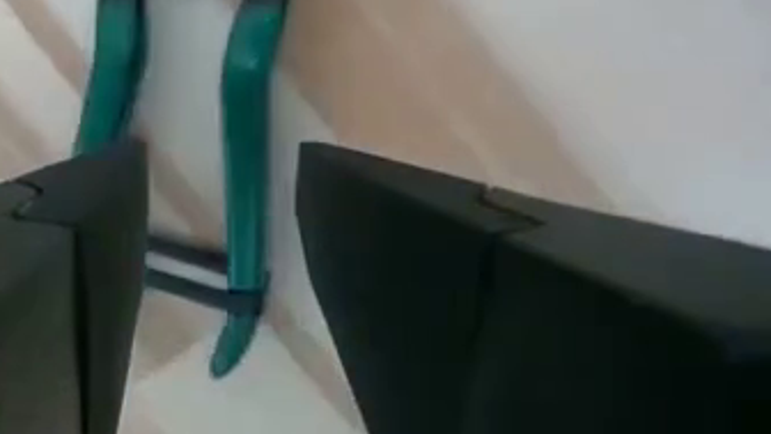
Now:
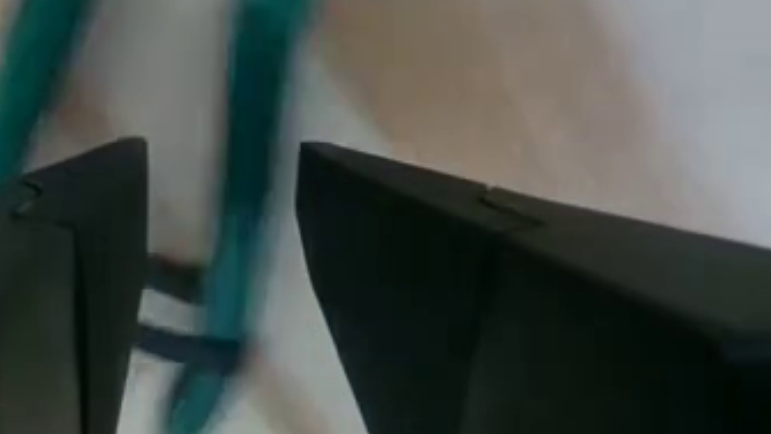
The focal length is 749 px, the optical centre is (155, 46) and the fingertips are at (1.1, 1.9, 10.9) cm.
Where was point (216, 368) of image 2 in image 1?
[250, 311]
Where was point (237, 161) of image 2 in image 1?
[235, 164]
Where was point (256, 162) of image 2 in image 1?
[253, 164]
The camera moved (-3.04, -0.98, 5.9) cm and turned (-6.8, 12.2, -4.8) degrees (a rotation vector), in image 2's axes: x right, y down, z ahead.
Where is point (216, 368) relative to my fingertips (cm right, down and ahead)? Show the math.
In image 1: (250, 311)
Lens distortion: small
Without the rotation = (250, 311) rotated by (6.8, -12.2, 4.8) degrees = (71, 214)
Parallax in y = 214 - 368 = -154 px
Pixels from centre = 214 - 46 = 168 px
Depth = (focal length × move down - pixels from centre × move ahead) / parallax = (749 × (-0.98) - 168 × 5.9) / (-154) = (-734.02 - 991.2) / (-154) = -1725.22 / (-154) = 11.2 cm
Right of the camera = (x - centre x) × depth / focal length = (216 - 155) × 11.2 / 749 = 0.9 cm
Down from the camera = (y - centre y) × depth / focal length = (368 - 46) × 11.2 / 749 = 4.8 cm
Offset = (right, down, depth) - fingertips = (0.9, 4.8, 11.2) - (1.1, 1.9, 10.9) = (-0.2, 2.9, 0.3) cm
Between the fingers? no
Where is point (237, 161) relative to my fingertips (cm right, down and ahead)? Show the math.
In image 1: (235, 164)
Lens distortion: small
Without the rotation = (235, 164) rotated by (6.8, -12.2, 4.8) degrees = (69, 74)
Parallax in x = 69 - 237 = -168 px
Pixels from centre = 69 - 155 = -86 px
Depth = (focal length × move right - pixels from centre × move ahead) / parallax = (749 × (-3.04) - (-86) × 5.9) / (-168) = (-2276.96 - (-507.4)) / (-168) = -1769.56 / (-168) = 10.5 cm
Right of the camera = (x - centre x) × depth / focal length = (237 - 155) × 10.5 / 749 = 1.1 cm
Down from the camera = (y - centre y) × depth / focal length = (161 - 46) × 10.5 / 749 = 1.6 cm
Offset = (right, down, depth) - fingertips = (1.1, 1.6, 10.5) - (1.1, 1.9, 10.9) = (0.0, -0.3, -0.4) cm
Between the fingers? yes
